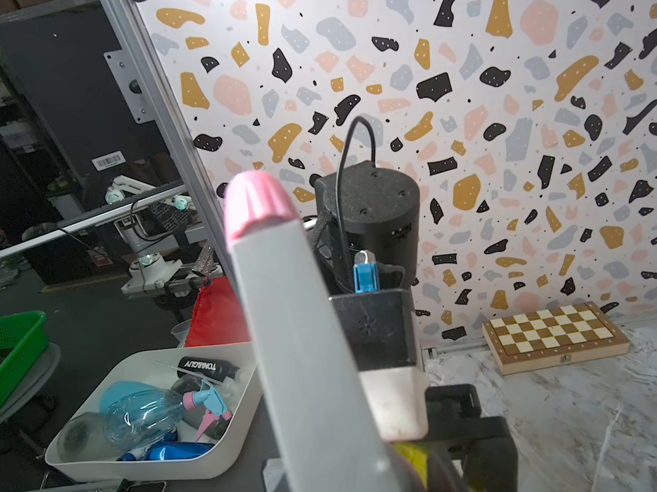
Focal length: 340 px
- I'm wondering whether the chessboard is less wide than 20 cm. Reply YES or NO.
- YES
- What is the depth value of the chessboard (centimeters)? Reply in plain English.
- The depth at the chessboard is 67.9 cm.
- Please tell me how long the chessboard is. Give it in centimeters. Reply in plain English.
- End to end, the chessboard spans about 24.6 cm.
